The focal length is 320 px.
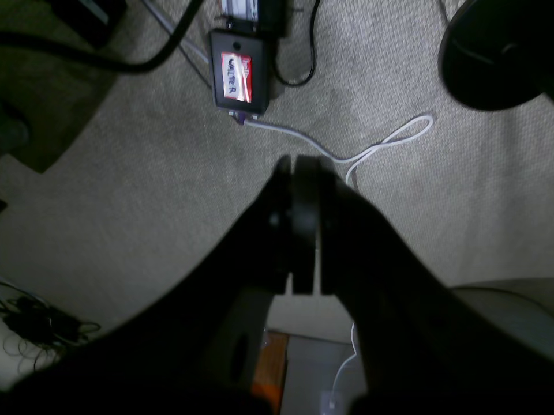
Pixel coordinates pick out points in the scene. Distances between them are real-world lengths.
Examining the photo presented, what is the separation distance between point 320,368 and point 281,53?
4.113 ft

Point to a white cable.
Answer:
(378, 147)

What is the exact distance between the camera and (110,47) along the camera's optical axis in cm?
65.9

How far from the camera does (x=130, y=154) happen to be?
85.3 centimetres

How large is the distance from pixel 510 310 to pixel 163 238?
3.649ft

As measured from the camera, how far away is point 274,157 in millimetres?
764

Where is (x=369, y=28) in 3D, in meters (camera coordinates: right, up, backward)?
(0.161, 0.311, -0.533)

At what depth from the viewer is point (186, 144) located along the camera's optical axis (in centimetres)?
79.2

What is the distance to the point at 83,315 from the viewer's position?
1605 mm

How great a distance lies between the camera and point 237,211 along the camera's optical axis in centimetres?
92.2

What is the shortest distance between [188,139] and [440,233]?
27.44 inches

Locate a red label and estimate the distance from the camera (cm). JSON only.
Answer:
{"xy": [240, 72], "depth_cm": 54.3}

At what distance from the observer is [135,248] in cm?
114.8

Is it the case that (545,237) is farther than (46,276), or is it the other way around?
(46,276)

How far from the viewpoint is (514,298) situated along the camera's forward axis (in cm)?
91.9

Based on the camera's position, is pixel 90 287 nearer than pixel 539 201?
No

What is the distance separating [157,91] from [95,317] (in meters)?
1.33

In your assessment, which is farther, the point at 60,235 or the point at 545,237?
the point at 60,235

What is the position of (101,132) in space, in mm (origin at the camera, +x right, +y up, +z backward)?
(-425, 184, -819)
